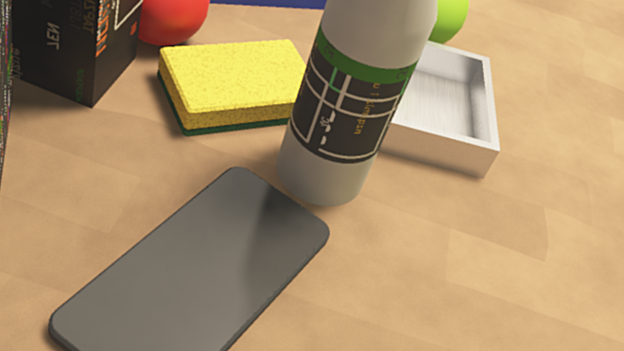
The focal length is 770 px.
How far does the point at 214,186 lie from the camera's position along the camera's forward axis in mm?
468

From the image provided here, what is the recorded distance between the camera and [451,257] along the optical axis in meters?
0.490

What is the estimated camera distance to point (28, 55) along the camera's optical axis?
0.483m

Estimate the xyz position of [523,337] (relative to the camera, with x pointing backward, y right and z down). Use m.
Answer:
(-0.460, 0.126, 0.096)

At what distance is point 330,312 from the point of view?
0.437 meters

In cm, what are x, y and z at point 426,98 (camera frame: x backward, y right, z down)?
(-59.2, 8.9, -5.9)

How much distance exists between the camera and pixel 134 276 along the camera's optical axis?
16.19 inches

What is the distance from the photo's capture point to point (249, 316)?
412 millimetres

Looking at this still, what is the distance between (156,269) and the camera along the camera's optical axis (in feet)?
1.371

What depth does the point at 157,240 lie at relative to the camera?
0.431m

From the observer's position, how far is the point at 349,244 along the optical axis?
0.475 metres

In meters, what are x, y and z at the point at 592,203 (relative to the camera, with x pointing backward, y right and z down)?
(-0.561, 0.205, 0.021)
